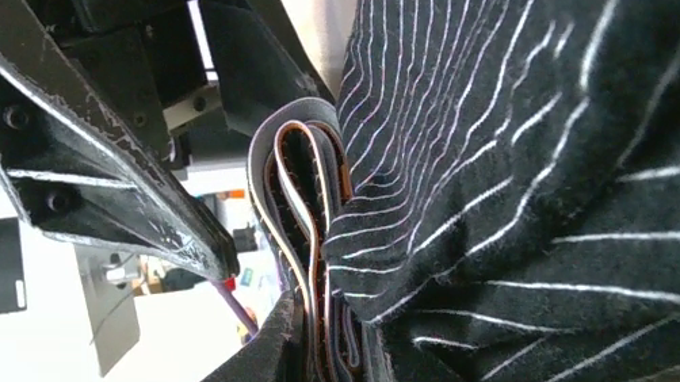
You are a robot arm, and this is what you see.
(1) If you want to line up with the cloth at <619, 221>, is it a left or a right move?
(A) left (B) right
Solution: B
